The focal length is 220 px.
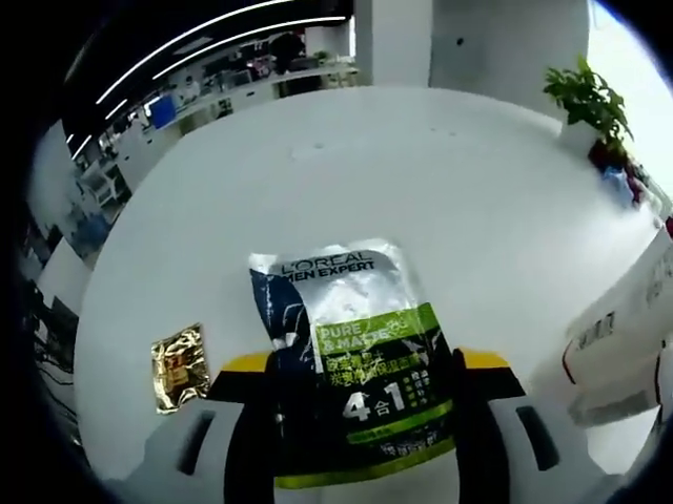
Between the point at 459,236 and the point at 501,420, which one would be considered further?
the point at 459,236

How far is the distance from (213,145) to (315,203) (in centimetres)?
38.6

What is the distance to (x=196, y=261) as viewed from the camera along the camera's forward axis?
0.561 ft

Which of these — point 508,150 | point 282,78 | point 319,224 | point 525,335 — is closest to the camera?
point 525,335

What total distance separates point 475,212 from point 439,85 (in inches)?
120.39

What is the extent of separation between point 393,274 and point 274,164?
0.233 metres

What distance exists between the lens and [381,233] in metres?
0.181

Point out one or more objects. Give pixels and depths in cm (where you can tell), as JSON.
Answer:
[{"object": "small gold sachet", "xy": [179, 364]}, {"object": "round white table", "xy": [421, 159], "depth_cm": 26.0}, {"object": "white tube", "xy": [620, 320]}]

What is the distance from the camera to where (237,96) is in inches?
52.39

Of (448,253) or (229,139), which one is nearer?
(448,253)

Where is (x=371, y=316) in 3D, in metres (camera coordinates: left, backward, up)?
(-0.007, -0.122, -0.032)

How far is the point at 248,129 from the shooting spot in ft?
1.317

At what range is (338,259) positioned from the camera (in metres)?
0.146

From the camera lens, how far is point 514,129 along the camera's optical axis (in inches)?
16.21

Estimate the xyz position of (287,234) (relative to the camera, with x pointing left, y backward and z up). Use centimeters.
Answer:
(6.1, -18.5, 2.1)

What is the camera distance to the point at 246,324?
13.4cm

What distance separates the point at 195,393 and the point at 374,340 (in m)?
0.130

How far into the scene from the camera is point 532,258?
16.0 centimetres
